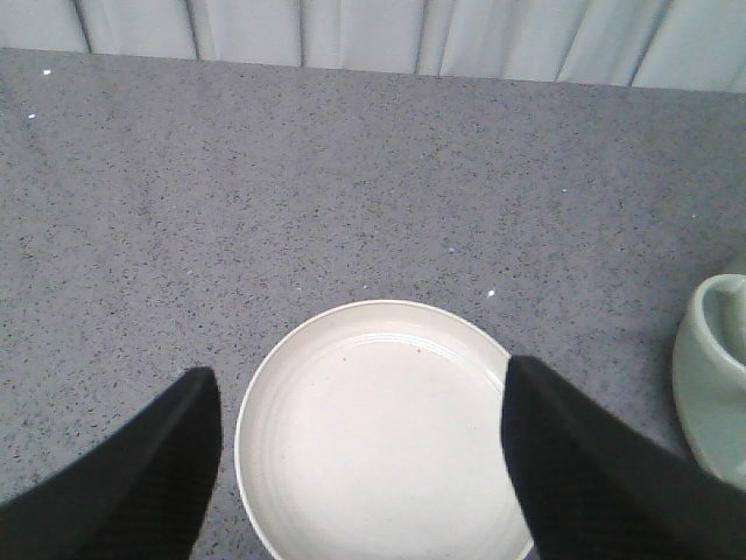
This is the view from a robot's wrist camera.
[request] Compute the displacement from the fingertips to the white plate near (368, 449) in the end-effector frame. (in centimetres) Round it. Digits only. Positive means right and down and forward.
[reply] [1, 18, 20]
